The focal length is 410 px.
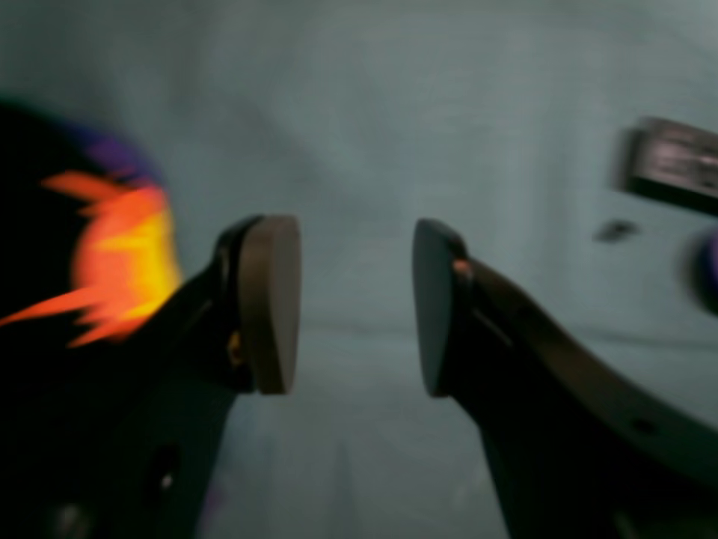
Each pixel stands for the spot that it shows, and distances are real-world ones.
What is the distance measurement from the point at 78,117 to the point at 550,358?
252mm

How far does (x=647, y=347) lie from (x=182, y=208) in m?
0.269

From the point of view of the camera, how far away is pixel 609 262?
0.782ft

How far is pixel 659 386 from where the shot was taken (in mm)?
233

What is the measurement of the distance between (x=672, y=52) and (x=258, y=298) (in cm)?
31.9

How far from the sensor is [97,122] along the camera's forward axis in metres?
0.215

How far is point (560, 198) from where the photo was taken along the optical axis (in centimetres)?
24.0

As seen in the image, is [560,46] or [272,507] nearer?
[272,507]

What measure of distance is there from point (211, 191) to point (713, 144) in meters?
0.284

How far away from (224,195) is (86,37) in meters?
0.117

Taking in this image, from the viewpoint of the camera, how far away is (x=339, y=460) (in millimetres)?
206

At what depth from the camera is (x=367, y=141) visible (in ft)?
0.756

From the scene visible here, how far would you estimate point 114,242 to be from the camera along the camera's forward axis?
20.5 cm

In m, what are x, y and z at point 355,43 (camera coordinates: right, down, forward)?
(-0.002, -0.130, 0.237)

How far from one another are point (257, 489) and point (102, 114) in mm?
210

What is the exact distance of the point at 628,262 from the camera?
24.0cm

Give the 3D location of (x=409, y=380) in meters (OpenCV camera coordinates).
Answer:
(0.026, 0.058, 0.216)

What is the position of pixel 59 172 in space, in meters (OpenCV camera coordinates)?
(-0.155, -0.050, 0.208)

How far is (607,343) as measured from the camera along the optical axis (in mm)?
232
